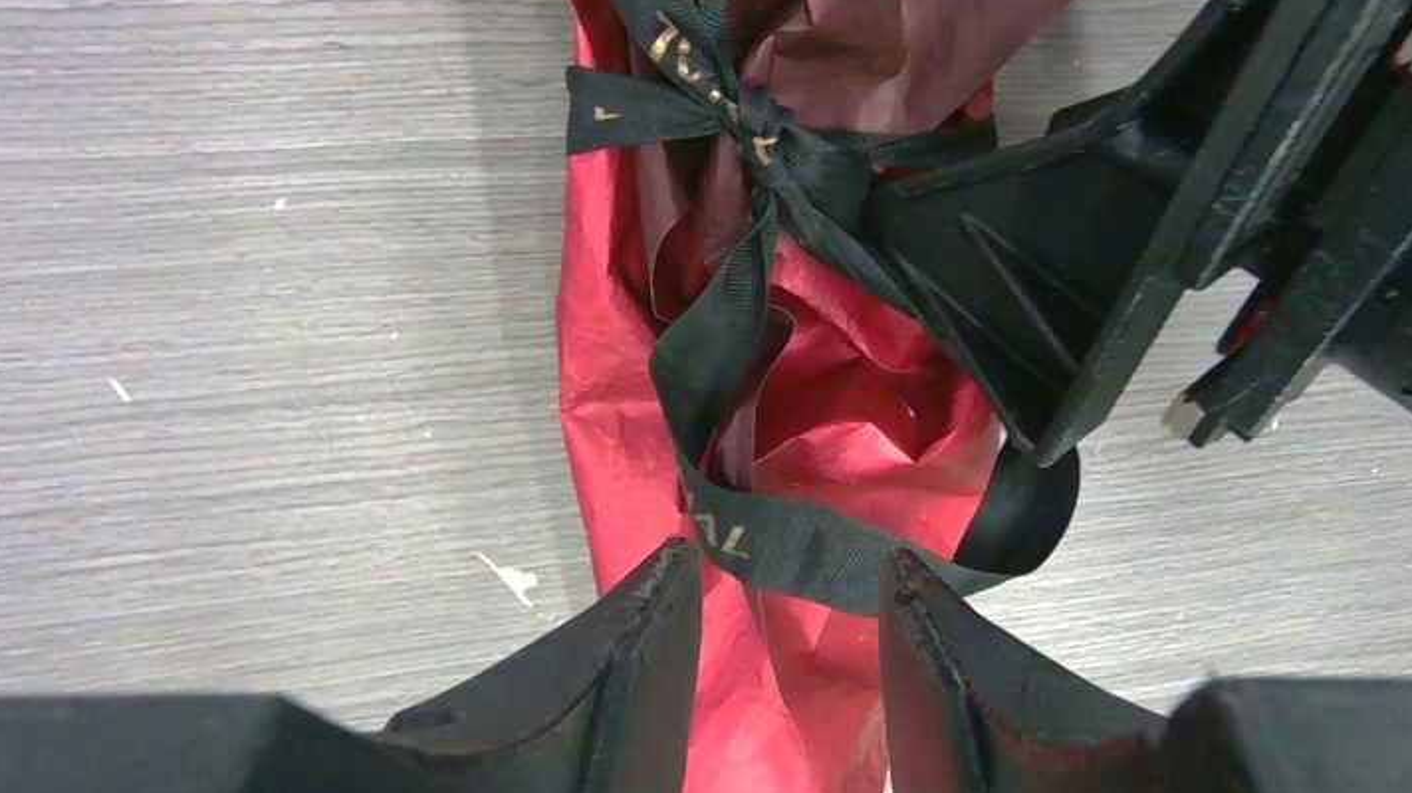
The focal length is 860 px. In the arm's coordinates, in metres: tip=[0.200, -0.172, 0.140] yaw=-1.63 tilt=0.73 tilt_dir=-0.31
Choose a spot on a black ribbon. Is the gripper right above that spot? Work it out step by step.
Black ribbon: at (790, 544)
Going straight down, the gripper lands at: (752, 514)
Offset right in the picture ~ 0.008 m
Offset up in the picture ~ -0.008 m
Picture right, in the arm's axes = (cos(yaw), sin(yaw)) = (cos(-1.63), sin(-1.63)) = (-0.059, -0.998)
Picture up, in the arm's axes = (-sin(yaw), cos(yaw)) = (0.998, -0.059)
Move = offset right * picture right + offset up * picture up = 0.008 * (-0.059, -0.998) + (-0.008) * (0.998, -0.059) = (-0.008, -0.008) m
New position = tip + move = (0.200, -0.172) + (-0.008, -0.008) = (0.192, -0.180) m
Distance to move = sqrt((-0.008)**2 + (-0.008)**2) = 0.011 m
Lined up (within 0.02 m)? 0.011 < 0.02, so yes
